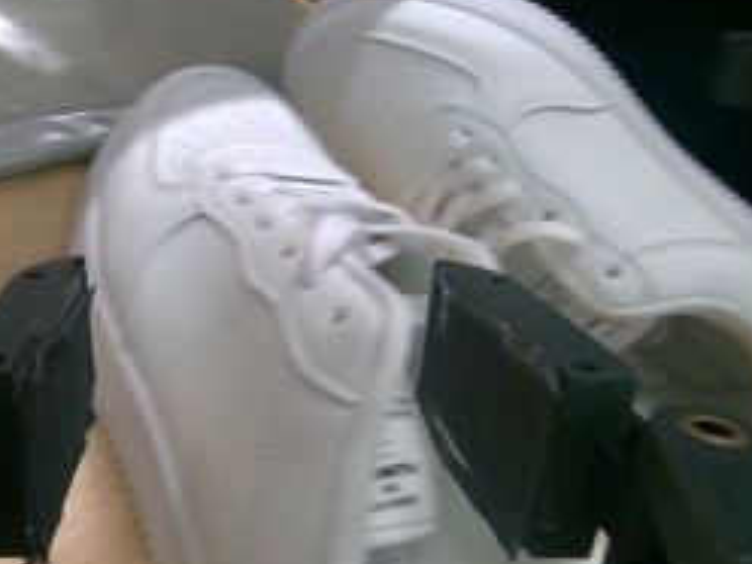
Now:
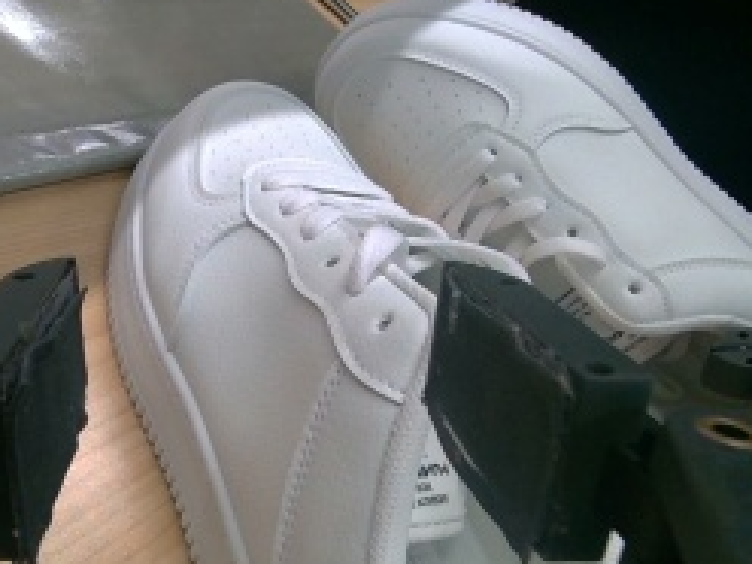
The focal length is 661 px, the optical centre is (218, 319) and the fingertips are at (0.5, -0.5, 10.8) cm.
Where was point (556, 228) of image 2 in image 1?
[531, 213]
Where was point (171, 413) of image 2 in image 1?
[128, 416]
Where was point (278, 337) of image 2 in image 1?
[232, 334]
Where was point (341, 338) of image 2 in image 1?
[293, 334]
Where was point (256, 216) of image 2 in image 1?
[212, 207]
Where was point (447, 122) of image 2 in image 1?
[418, 105]
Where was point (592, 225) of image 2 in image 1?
[569, 208]
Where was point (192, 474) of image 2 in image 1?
[150, 480]
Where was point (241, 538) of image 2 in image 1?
[197, 547]
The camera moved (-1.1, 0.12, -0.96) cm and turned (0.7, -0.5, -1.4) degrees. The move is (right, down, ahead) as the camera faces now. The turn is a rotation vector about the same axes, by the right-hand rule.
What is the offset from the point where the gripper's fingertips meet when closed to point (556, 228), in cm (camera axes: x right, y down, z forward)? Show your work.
In image 1: (531, 213)
Lens distortion: small
Corrected for the turn = (531, 213) rotated by (-0.7, 0.5, 1.4) degrees = (540, 229)
Disparity in x = 540 - 556 = -16 px
Pixels from centre = 540 - 218 = 322 px
Depth = (focal length * move right - pixels from centre * move ahead) / disparity = (661 * (-1.1) - 322 * (-0.96)) / (-16) = (-727.1 - (-309.12)) / (-16) = -417.98 / (-16) = 26.1 cm
Right of the camera = (x - centre x) * depth / focal length = (556 - 218) * 26.1 / 661 = 13.3 cm
Down from the camera = (y - centre y) * depth / focal length = (228 - 319) * 26.1 / 661 = -3.6 cm
From the fingertips = (right, down, depth) - fingertips = (13.3, -3.6, 26.1) - (0.5, -0.5, 10.8) = (12.8, -3.1, 15.3) cm
If I closed now, would that point be between the fingertips? no
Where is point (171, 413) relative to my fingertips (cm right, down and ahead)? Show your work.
In image 1: (128, 416)
Lens distortion: small
Corrected for the turn = (128, 416) rotated by (-0.7, 0.5, 1.4) degrees = (131, 422)
Disparity in x = 131 - 171 = -40 px
Pixels from centre = 131 - 218 = -87 px
Depth = (focal length * move right - pixels from centre * move ahead) / disparity = (661 * (-1.1) - (-87) * (-0.96)) / (-40) = (-727.1 - 83.52) / (-40) = -810.62 / (-40) = 20.3 cm
Right of the camera = (x - centre x) * depth / focal length = (171 - 218) * 20.3 / 661 = -1.4 cm
Down from the camera = (y - centre y) * depth / focal length = (413 - 319) * 20.3 / 661 = 2.9 cm
From the fingertips = (right, down, depth) - fingertips = (-1.4, 2.9, 20.3) - (0.5, -0.5, 10.8) = (-1.9, 3.4, 9.5) cm
If I closed now, would that point be between the fingertips? no
